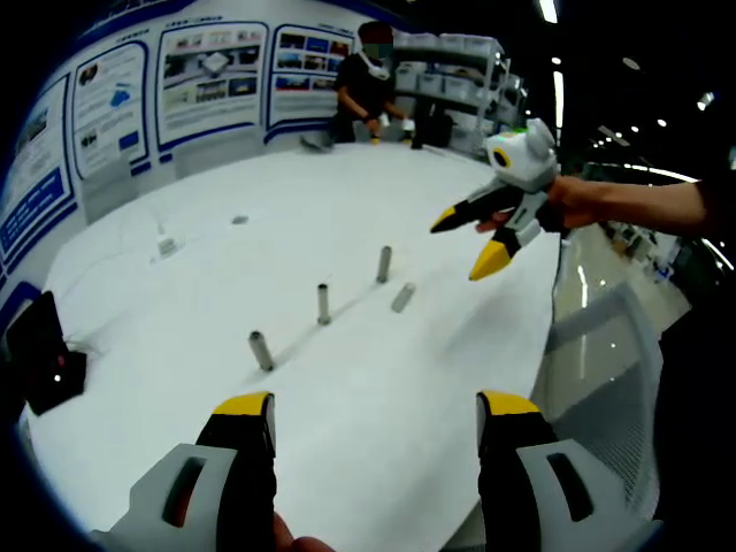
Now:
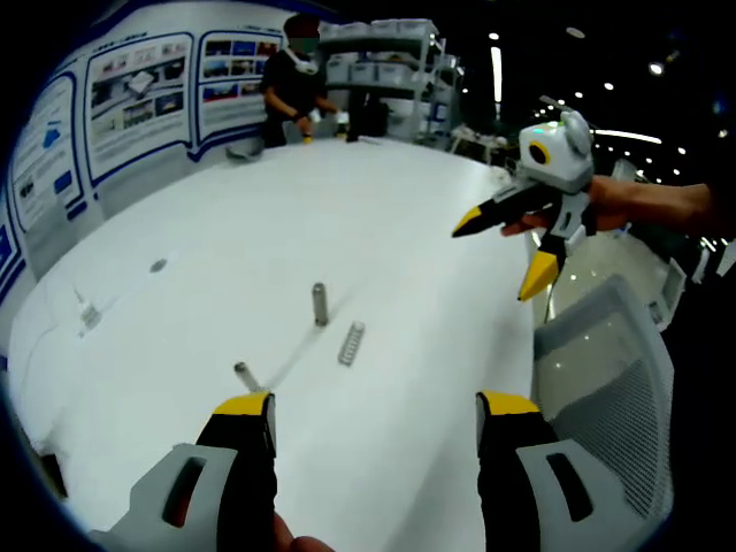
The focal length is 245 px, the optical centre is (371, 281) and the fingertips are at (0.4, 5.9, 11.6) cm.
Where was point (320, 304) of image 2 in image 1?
[386, 261]
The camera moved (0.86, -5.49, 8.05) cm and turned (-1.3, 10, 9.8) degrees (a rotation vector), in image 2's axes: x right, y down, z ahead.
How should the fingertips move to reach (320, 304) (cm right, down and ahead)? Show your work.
Match in image 1: (386, 261)
Lens distortion: small
Corrected for the turn = (386, 261) rotated by (1.3, -10, -9.8) degrees = (339, 257)
Shift in y = 257 - 304 = -47 px
Pixels from centre = 257 - 281 = -24 px
Depth = (focal length · move down - pixels from centre · move ahead) / shift = (245 · (-5.49) - (-24) · 8.05) / (-47) = (-1345.05 - (-193.2)) / (-47) = -1151.85 / (-47) = 24.5 cm
Right of the camera ≈ -5.3 cm
Down from the camera ≈ 2.3 cm
From the fingertips = (right, down, depth) - fingertips = (-5.3, 2.3, 24.5) - (0.4, 5.9, 11.6) = (-5.7, -3.6, 12.9) cm
Is that point where the fingertips would close? no
